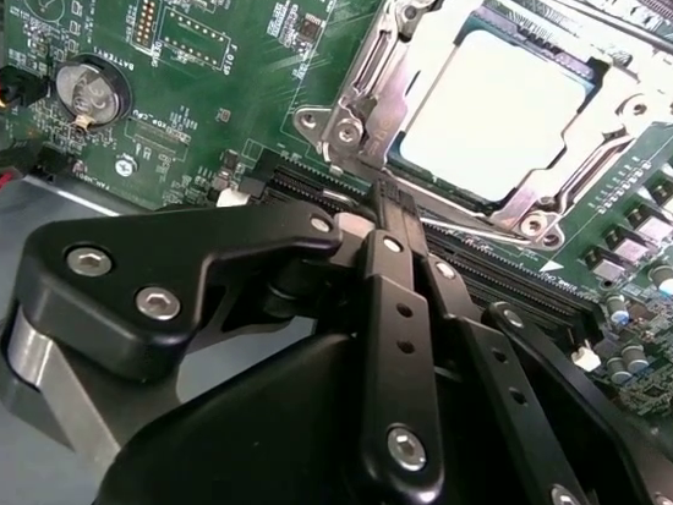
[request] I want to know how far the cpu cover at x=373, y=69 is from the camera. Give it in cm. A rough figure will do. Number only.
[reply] 13
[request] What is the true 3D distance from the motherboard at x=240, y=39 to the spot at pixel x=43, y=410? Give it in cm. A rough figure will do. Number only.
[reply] 11
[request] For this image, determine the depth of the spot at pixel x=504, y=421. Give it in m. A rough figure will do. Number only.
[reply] 0.08
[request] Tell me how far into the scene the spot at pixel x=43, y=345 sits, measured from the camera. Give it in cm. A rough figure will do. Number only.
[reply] 7
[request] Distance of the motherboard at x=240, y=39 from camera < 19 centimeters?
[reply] Yes.
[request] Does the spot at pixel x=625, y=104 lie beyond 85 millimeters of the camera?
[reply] Yes.
